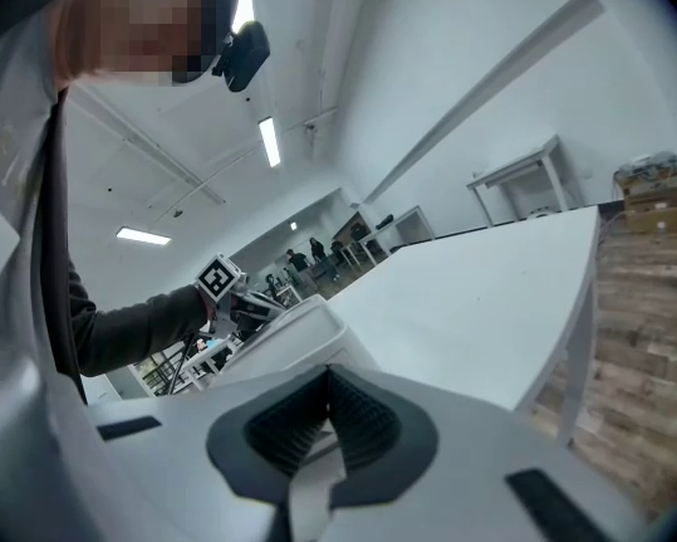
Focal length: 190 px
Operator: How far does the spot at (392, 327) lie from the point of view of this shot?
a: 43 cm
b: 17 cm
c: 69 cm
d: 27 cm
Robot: d
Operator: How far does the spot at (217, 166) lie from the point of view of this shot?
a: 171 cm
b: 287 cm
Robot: b
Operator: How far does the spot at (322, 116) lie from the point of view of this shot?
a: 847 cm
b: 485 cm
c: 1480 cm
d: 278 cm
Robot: d
